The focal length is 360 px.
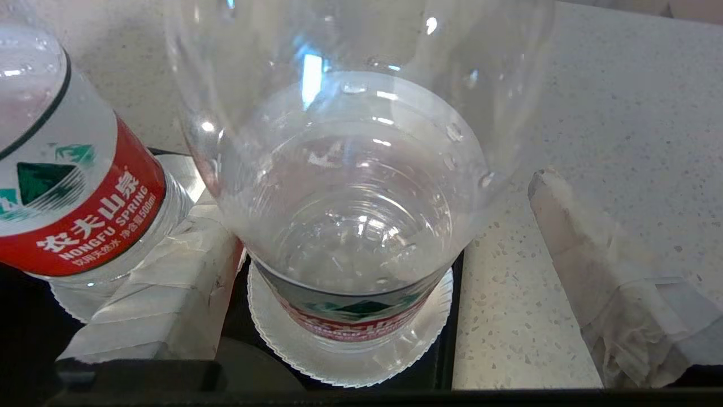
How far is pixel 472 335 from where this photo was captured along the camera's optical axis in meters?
0.18

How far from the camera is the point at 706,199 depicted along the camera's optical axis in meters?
0.22

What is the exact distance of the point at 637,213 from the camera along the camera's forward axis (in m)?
0.21

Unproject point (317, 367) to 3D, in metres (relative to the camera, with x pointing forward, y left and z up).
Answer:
(0.155, 0.020, -0.070)

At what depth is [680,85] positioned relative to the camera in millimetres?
266

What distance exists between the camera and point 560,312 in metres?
0.19

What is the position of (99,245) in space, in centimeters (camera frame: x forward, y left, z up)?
(12.4, 9.1, -1.4)

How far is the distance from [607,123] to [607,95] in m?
0.03

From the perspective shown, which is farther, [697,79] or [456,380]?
[697,79]

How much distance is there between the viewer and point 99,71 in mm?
255

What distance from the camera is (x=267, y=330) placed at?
16.2 centimetres

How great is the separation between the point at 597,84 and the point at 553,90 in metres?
0.04

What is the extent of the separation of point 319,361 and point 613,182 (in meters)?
0.21

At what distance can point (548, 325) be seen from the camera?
0.608 feet

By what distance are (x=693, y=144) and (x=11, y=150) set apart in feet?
1.13

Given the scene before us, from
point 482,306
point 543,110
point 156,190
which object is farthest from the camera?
point 543,110

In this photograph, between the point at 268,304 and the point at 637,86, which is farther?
the point at 637,86

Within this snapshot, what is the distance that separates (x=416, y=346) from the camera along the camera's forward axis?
0.16 meters

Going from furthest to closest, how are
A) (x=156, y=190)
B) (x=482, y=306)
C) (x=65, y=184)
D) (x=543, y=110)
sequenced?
(x=543, y=110), (x=482, y=306), (x=156, y=190), (x=65, y=184)

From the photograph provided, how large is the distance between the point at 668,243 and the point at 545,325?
94 millimetres

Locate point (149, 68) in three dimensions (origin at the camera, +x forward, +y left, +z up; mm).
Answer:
(258, 154, 98)

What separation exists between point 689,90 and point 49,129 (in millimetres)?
371

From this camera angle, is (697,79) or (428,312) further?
(697,79)
